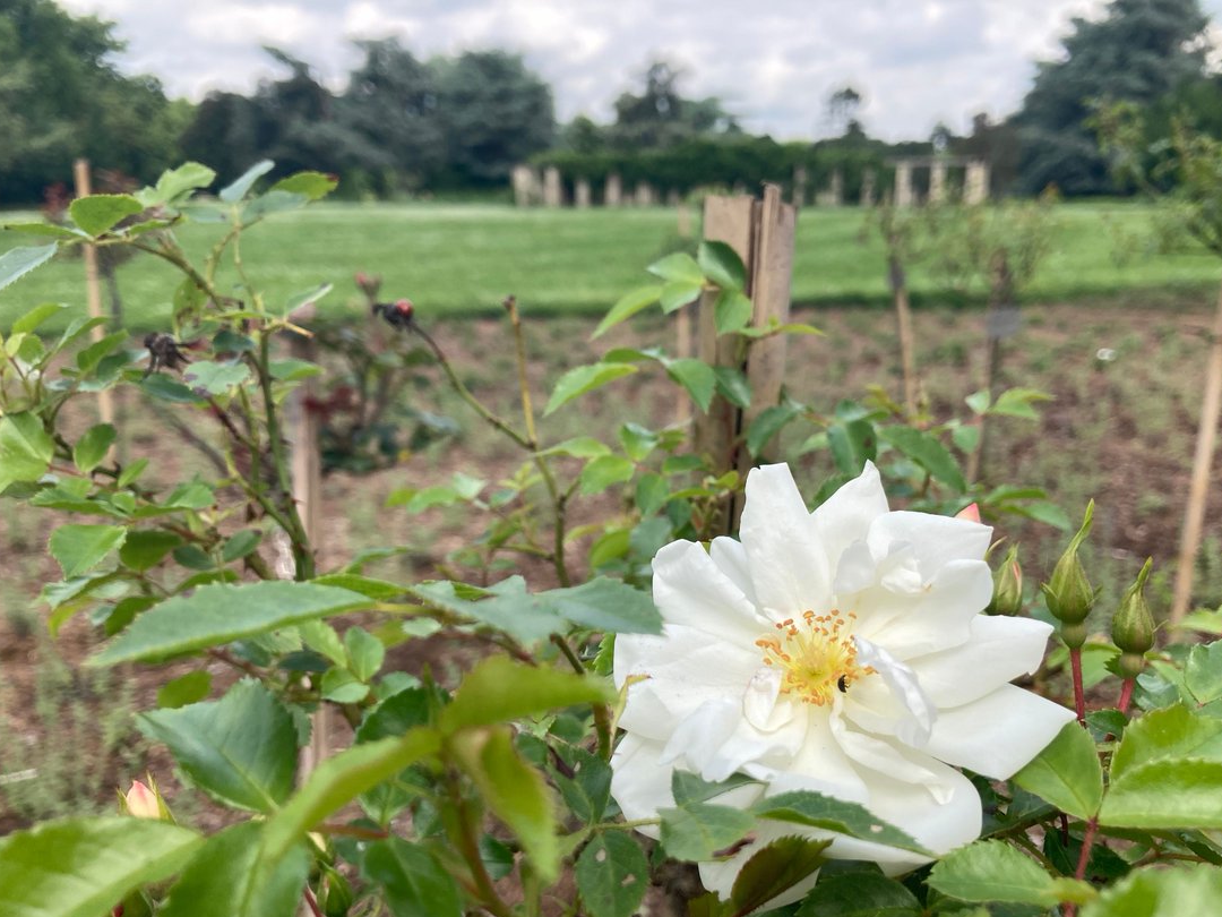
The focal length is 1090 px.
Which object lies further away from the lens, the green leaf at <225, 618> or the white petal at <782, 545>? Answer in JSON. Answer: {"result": "white petal"}
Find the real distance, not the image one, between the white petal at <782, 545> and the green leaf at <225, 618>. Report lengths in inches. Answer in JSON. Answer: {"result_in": 4.7}
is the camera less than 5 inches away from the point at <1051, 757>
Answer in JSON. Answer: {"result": false}
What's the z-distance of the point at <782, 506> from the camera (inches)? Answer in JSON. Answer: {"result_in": 9.4}
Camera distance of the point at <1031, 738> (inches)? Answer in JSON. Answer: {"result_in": 8.4}
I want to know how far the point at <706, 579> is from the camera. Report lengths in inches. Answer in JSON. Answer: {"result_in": 9.3}
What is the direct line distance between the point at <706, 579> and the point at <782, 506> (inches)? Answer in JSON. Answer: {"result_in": 0.9}
